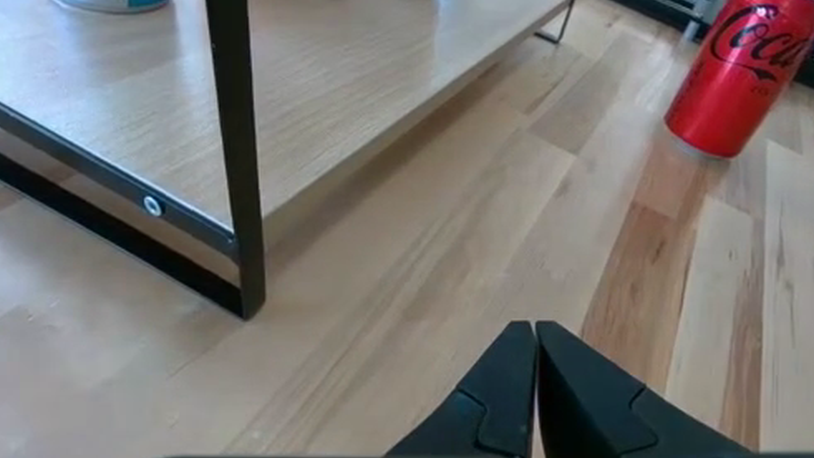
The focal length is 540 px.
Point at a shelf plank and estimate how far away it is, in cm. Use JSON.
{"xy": [368, 52], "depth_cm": 28.3}
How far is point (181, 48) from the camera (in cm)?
23.6
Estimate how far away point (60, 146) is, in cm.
18.1
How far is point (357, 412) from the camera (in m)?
0.186
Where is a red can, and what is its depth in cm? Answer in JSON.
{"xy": [770, 25], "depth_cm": 33.7}
